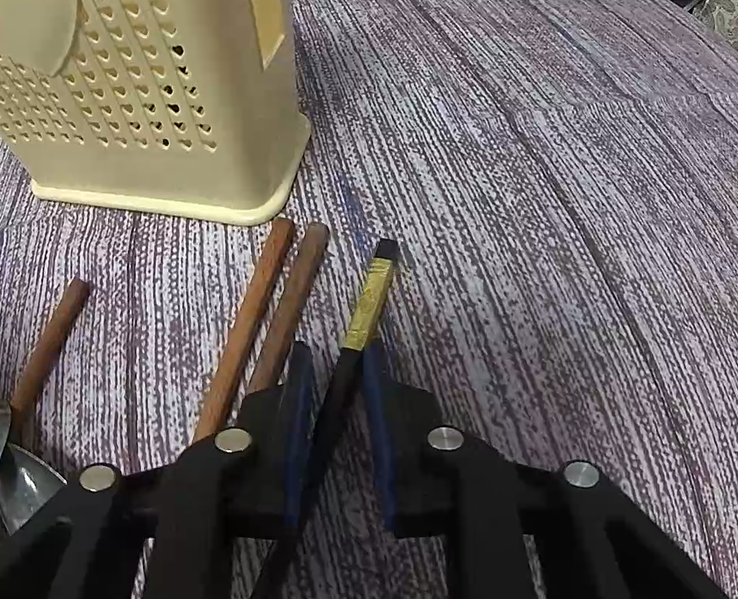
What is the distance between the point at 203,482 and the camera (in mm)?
67

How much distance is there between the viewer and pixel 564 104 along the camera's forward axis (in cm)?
19.2

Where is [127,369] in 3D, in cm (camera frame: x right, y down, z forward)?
(-7.8, 2.5, 13.1)

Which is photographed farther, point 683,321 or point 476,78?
point 476,78

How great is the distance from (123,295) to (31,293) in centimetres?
4.7

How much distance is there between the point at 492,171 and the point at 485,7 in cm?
15.9

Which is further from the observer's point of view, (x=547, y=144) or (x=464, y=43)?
(x=464, y=43)

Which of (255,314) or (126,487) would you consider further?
(255,314)

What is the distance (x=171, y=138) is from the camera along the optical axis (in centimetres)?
12.5

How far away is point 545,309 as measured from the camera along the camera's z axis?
0.142 m

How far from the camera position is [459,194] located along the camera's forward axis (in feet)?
0.538

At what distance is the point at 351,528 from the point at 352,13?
0.268 meters

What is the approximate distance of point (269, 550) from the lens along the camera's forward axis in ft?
0.349

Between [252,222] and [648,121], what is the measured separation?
20.4 cm

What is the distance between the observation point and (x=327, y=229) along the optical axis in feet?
0.506

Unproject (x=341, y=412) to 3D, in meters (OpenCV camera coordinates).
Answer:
(-0.008, 0.033, 0.125)

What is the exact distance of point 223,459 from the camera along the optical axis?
0.073 m
